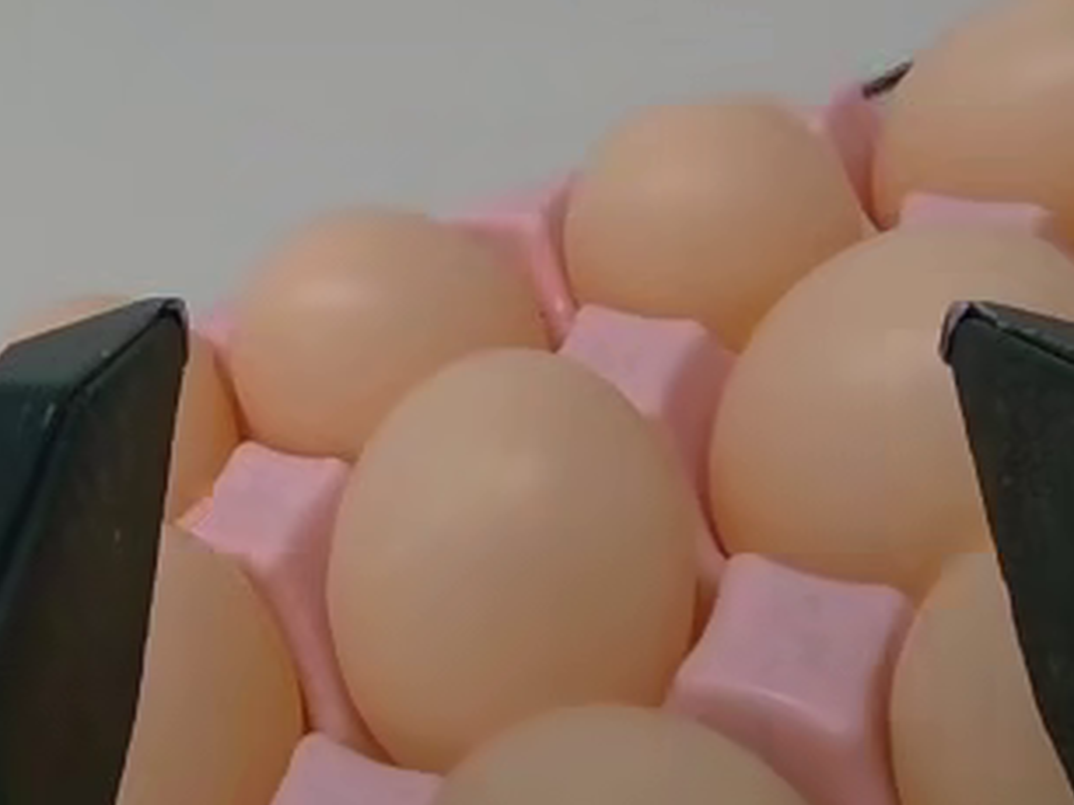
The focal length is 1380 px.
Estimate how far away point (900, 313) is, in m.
0.139
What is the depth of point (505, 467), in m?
0.138
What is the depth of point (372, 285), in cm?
17.0
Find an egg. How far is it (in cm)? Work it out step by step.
Location: (509, 547)
Endpoints: (329, 604), (689, 489)
Apparent size = sqrt((689 - 329)**2 + (604 - 489)**2) = 378 px
Real size ~ 3.9 cm
Depth = focal length * real size / apparent size = 1380 * 3.9 / 378 = 14.2 cm
